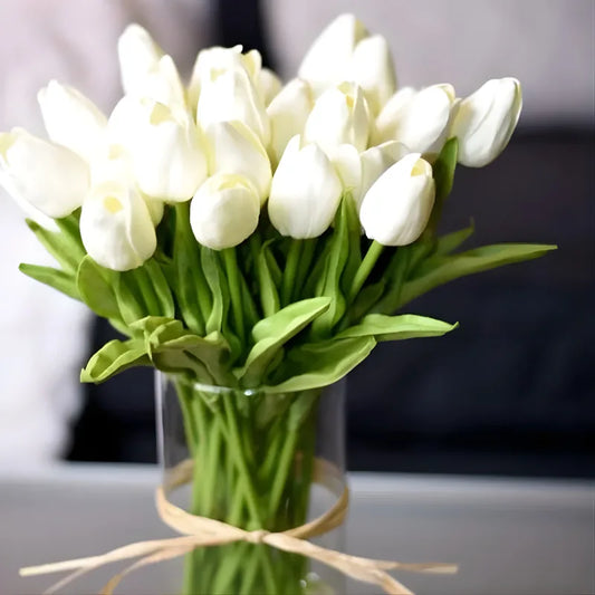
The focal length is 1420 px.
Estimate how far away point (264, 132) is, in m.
0.73
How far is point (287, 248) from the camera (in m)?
0.76
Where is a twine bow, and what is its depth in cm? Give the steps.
Pixel: (230, 536)
Endpoints: (19, 573), (454, 566)
Span in the image = sqrt((454 - 19)**2 + (573 - 566)**2) = 435 px
Physical span ~ 24.8 cm
Distance from the camera = focal length * physical span / span in the image = 1420 * 24.8 / 435 = 81.0 cm
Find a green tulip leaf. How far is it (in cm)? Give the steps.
Pixel: (468, 266)
Endpoints: (403, 285), (555, 246)
Span in the image = sqrt((555 - 403)**2 + (285 - 246)**2) = 157 px
Physical span ~ 8.6 cm
Distance from the camera = focal length * physical span / span in the image = 1420 * 8.6 / 157 = 77.8 cm
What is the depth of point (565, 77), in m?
1.04
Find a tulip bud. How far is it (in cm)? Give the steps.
Pixel: (304, 191)
Endpoints: (300, 137), (300, 238)
Span in the image = 238 - 137 = 101 px
Physical span ~ 5.0 cm
Distance from the camera = focal length * physical span / span in the image = 1420 * 5.0 / 101 = 70.3 cm
